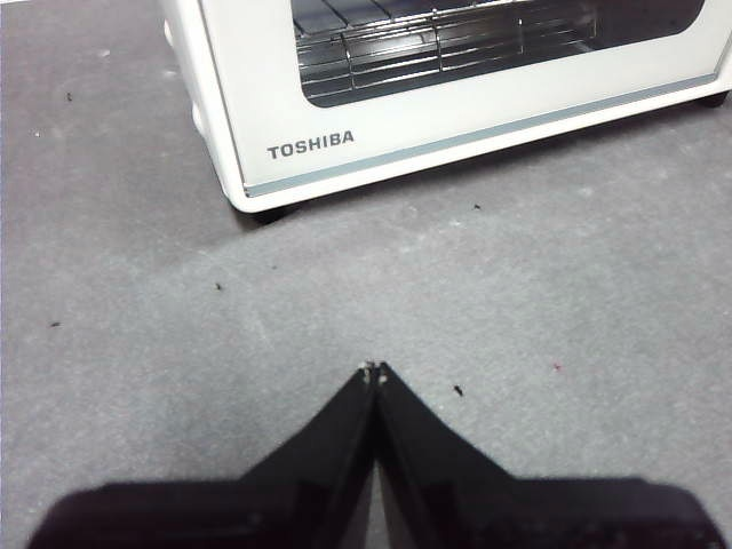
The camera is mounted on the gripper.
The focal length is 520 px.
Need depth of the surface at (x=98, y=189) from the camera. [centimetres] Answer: 31.2cm
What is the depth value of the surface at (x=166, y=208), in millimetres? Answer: 296mm
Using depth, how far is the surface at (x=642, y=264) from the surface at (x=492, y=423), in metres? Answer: 0.120m
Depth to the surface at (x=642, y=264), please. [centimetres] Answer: 25.3cm
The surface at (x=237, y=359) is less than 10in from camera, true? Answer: Yes
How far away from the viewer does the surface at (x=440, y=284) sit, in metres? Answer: 0.248m
